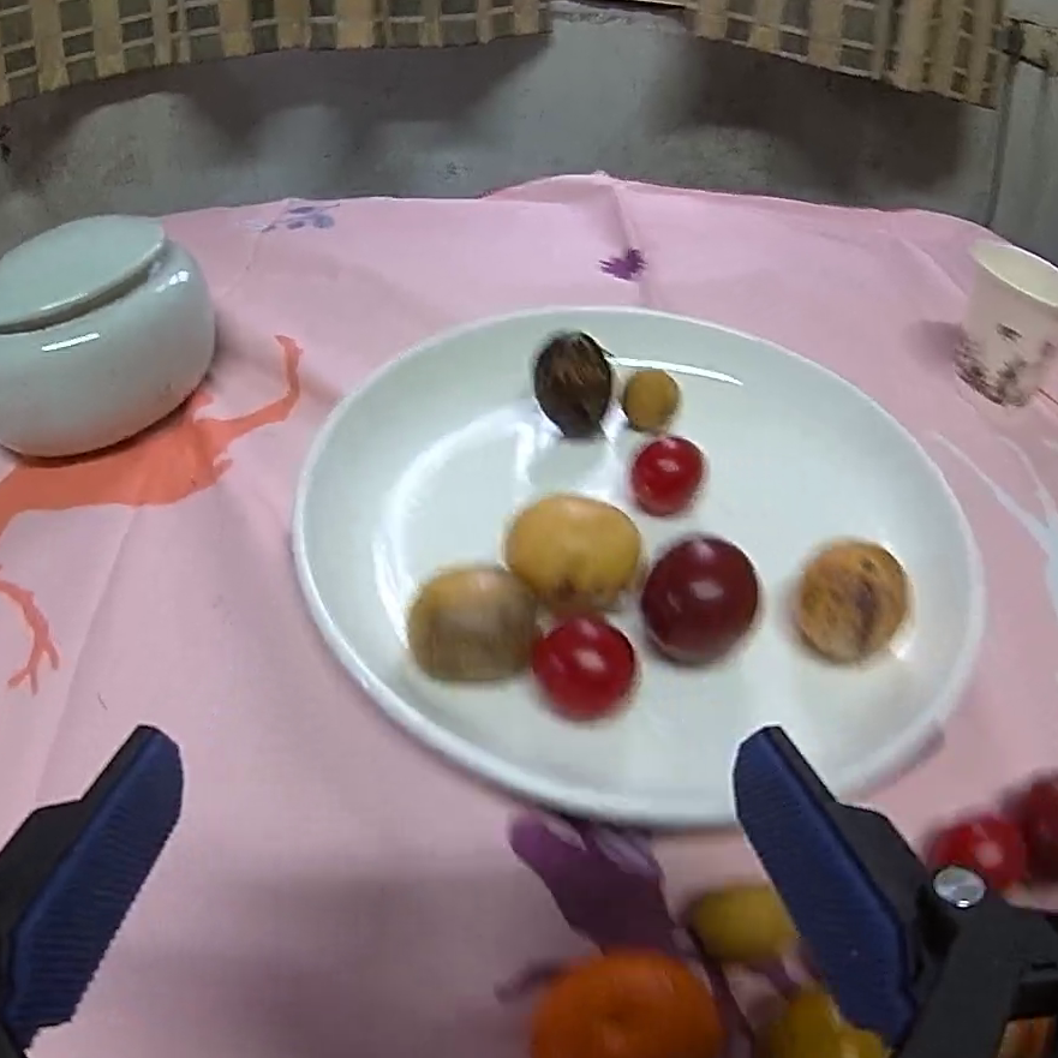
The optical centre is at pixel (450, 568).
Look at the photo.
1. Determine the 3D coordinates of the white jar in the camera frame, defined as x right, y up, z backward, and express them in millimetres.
(-164, 84, -289)
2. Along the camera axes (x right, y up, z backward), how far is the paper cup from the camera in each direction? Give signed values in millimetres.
(293, 114, -284)
